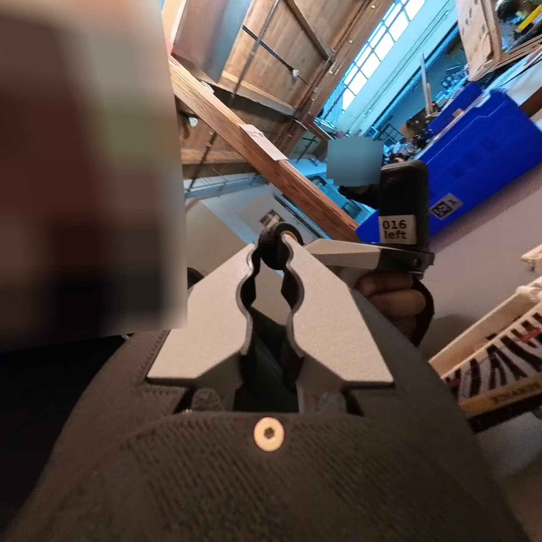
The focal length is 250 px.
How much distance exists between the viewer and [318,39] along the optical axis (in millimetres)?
4155

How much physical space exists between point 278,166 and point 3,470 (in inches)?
78.61

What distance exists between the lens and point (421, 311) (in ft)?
0.751

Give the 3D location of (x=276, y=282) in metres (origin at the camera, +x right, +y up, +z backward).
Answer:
(0.108, -0.199, -4.590)

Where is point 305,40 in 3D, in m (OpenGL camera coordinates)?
(0.640, 4.207, -4.376)

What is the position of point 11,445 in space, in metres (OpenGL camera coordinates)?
(-0.195, -0.131, -0.193)

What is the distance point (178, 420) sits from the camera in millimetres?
53

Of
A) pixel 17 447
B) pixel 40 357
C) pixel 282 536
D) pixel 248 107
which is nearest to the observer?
pixel 282 536

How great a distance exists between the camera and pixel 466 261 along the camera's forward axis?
0.298m

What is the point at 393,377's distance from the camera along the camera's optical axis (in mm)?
66

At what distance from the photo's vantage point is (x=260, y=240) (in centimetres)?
14.4

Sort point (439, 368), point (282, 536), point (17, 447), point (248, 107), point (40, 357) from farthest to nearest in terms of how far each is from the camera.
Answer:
point (248, 107)
point (40, 357)
point (17, 447)
point (439, 368)
point (282, 536)

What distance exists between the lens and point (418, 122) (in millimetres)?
2348

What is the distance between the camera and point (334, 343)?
74 mm

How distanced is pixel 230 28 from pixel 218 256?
111.92 inches

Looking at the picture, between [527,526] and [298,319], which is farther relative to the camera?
[527,526]

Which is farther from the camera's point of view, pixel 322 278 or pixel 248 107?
pixel 248 107

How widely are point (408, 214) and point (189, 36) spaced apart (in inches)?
108.58

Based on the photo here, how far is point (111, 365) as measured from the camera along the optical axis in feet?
0.224

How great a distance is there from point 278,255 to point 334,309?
0.053 m

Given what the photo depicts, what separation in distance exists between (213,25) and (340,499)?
9.307 feet

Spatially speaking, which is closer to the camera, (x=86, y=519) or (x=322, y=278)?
(x=86, y=519)

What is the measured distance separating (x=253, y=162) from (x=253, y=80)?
3.205 m
